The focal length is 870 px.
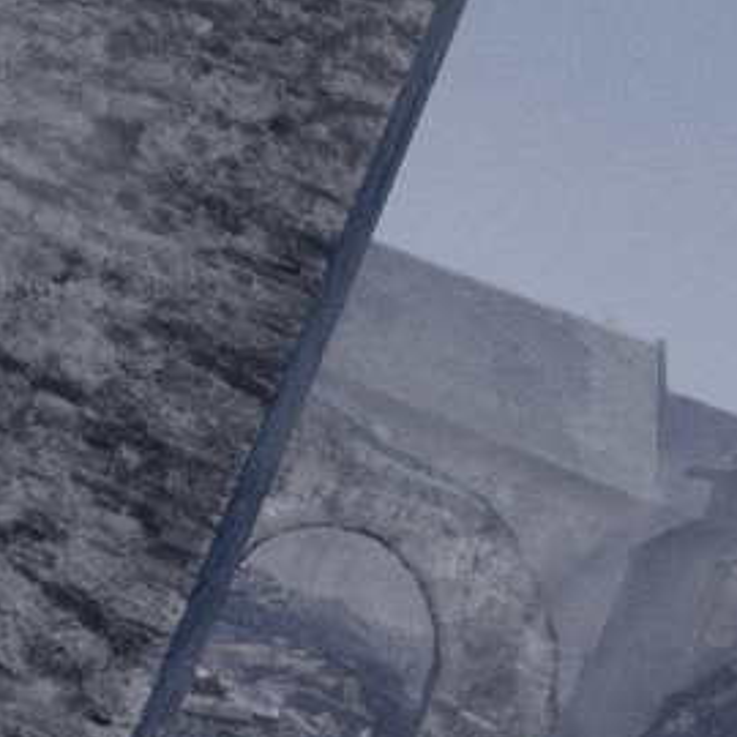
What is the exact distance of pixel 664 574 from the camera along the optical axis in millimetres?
22513

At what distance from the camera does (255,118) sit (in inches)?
136

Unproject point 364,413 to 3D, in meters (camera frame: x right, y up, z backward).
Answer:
(-0.39, -1.43, -30.60)

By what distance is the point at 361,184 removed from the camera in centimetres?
350

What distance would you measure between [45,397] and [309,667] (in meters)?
13.1

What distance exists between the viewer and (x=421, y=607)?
29.9 meters

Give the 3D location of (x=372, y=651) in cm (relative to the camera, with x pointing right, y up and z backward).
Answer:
(-13, -619, -2056)

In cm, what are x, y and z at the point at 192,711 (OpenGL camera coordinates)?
(-216, -399, -1055)

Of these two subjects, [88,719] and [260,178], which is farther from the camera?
[260,178]

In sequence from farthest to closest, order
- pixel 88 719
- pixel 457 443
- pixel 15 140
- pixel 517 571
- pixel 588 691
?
pixel 457 443 → pixel 588 691 → pixel 517 571 → pixel 15 140 → pixel 88 719

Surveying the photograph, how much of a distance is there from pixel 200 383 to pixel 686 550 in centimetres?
2098

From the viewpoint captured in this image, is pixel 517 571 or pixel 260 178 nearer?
pixel 260 178

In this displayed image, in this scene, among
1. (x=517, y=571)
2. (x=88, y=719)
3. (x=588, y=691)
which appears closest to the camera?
(x=88, y=719)

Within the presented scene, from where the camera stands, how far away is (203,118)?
343 cm

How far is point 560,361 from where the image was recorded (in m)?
34.0

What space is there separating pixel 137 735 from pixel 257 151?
2322 mm

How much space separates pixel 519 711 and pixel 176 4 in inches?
395

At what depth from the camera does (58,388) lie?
3263 mm

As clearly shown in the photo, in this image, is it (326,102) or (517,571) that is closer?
(326,102)

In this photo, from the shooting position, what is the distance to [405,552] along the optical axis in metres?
11.8

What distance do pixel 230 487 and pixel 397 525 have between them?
8.75m

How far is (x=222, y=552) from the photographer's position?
4.09 metres

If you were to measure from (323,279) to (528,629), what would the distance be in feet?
29.7
